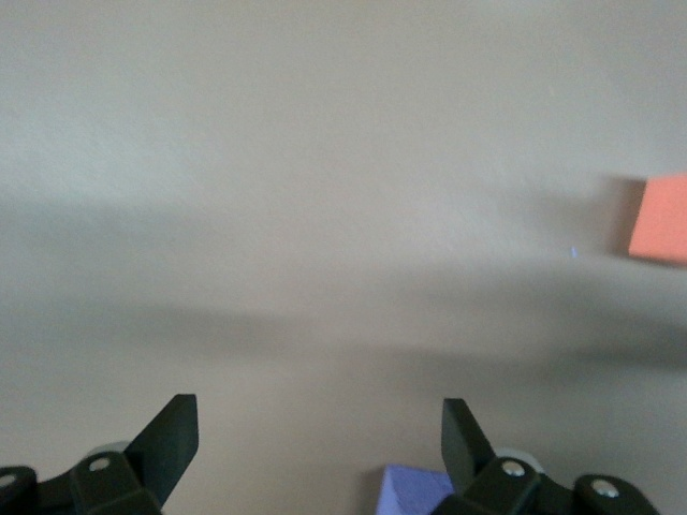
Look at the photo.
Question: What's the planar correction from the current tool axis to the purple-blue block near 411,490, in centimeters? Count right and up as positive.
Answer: [5.7, -11.6]

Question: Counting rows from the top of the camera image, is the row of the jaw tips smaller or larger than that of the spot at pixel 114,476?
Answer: smaller

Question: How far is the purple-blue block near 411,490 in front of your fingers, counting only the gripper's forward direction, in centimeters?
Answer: 12.6

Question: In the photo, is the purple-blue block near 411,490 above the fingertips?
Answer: no

